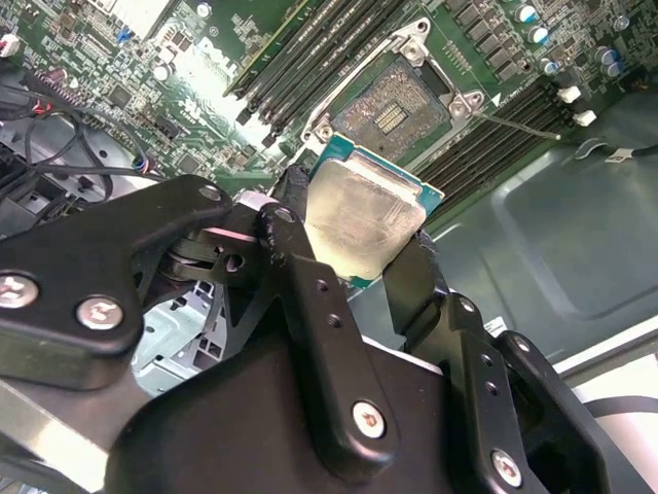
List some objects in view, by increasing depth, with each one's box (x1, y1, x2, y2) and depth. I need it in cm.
black cable: [631, 144, 658, 157], 21.6 cm
black cable: [6, 172, 39, 203], 22.3 cm
silver capacitor: [613, 15, 630, 32], 22.8 cm
black RAM slot: [240, 0, 354, 112], 23.0 cm
silver capacitor: [594, 46, 619, 66], 23.4 cm
silver capacitor: [601, 62, 624, 78], 23.7 cm
silver capacitor: [539, 59, 559, 76], 23.8 cm
black RAM slot: [259, 0, 377, 121], 24.0 cm
green motherboard: [0, 0, 658, 192], 25.5 cm
black RAM slot: [268, 0, 406, 138], 25.6 cm
metal CPU socket: [331, 59, 450, 162], 25.7 cm
black cable: [34, 165, 168, 182], 26.4 cm
black RAM slot: [418, 80, 573, 221], 27.7 cm
black cable: [79, 132, 114, 203], 27.9 cm

